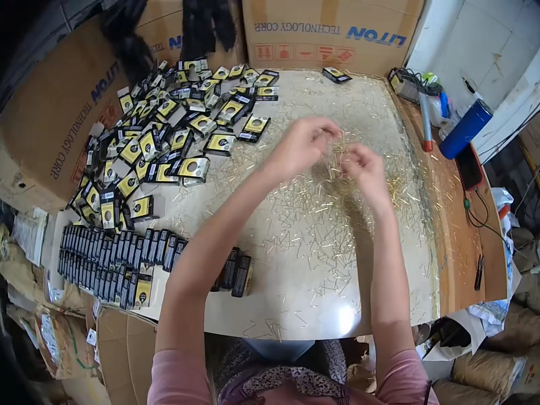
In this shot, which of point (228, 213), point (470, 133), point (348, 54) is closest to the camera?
point (228, 213)

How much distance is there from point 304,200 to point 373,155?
17.9cm

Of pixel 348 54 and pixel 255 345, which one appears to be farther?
pixel 348 54

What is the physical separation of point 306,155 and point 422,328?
64.4cm

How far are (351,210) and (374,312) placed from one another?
214 millimetres

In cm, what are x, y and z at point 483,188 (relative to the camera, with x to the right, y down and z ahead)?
(57.7, -4.5, 33.2)

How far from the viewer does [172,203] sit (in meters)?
0.457

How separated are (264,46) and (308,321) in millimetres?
807

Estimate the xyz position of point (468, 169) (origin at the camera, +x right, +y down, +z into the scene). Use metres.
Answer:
(0.730, -0.133, 0.490)

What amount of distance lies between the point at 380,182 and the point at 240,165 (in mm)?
312

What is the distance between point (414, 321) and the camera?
11.65 inches

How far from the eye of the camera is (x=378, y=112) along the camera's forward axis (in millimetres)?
524

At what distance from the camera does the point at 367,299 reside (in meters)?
0.340

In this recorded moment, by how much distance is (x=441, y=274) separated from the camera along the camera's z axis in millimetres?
326

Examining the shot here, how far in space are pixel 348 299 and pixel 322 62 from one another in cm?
75.7

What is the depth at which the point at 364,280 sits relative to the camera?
13.83 inches

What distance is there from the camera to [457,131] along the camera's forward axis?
1.226 feet

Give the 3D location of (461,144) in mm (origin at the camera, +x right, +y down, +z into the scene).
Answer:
(528, -170, 374)

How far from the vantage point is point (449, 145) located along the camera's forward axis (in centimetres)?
41.5

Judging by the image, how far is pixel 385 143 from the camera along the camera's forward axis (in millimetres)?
473

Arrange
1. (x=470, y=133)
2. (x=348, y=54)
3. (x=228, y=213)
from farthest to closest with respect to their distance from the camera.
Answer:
(x=348, y=54)
(x=470, y=133)
(x=228, y=213)

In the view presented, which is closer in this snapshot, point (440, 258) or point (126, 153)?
point (440, 258)
